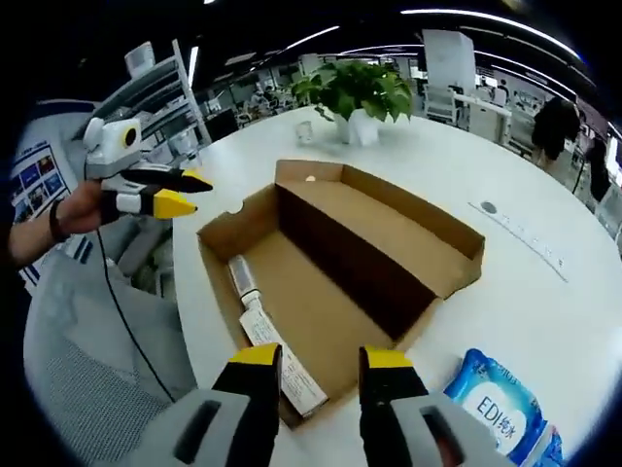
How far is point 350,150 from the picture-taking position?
582 millimetres

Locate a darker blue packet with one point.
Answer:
(552, 449)

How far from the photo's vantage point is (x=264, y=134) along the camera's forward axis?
0.957 m

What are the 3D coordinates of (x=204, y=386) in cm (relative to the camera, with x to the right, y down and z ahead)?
(-15.5, 18.4, 19.8)

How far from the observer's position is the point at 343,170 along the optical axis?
39.7 cm

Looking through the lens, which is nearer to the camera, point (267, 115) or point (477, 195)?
point (477, 195)

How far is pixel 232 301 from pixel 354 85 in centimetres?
58.7

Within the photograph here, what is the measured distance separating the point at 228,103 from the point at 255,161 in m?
5.712

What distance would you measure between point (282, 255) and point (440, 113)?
319.9 cm

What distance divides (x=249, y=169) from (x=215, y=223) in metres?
0.414

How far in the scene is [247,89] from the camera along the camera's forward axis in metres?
4.248

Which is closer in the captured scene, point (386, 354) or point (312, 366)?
point (386, 354)

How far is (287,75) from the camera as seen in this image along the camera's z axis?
437.1 centimetres

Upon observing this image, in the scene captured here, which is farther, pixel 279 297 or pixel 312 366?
pixel 279 297

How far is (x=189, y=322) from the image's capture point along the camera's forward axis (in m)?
0.273

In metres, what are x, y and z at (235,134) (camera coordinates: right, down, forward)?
(-0.600, -0.820, 1.211)

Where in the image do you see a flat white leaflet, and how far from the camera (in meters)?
[288,365], 0.154 meters

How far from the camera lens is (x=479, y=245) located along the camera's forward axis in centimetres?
22.3

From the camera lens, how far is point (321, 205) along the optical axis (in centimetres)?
25.9
